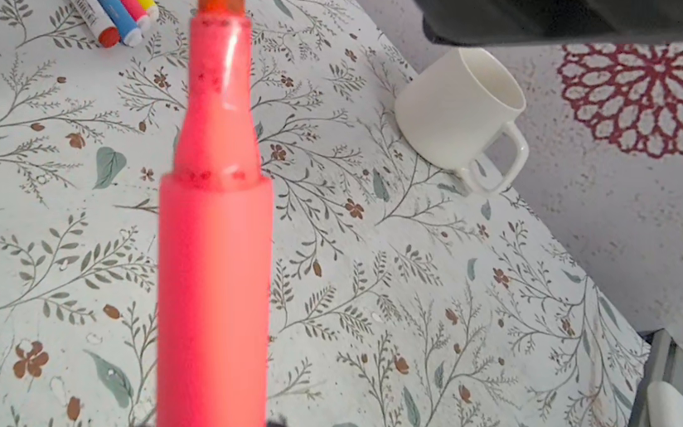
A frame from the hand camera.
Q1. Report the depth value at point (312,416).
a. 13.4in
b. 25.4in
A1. a. 13.4in

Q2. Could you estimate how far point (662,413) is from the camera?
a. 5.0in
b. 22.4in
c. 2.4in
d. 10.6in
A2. b. 22.4in

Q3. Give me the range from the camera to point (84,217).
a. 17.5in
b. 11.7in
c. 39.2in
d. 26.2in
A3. b. 11.7in

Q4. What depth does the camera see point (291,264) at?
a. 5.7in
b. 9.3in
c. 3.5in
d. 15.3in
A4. d. 15.3in

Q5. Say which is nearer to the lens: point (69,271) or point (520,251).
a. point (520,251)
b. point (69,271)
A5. b. point (69,271)

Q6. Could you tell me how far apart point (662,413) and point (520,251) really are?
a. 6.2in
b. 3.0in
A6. a. 6.2in

